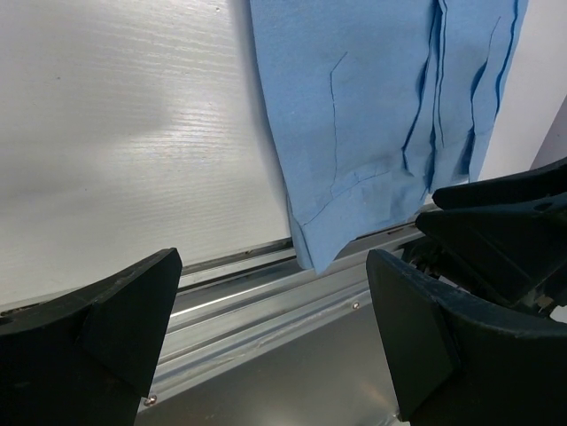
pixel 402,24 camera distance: 0.250 meters
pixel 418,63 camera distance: 0.282 meters
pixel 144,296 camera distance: 0.116 meters
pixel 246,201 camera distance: 0.243 meters
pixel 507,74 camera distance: 0.367 meters
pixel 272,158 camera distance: 0.239 meters
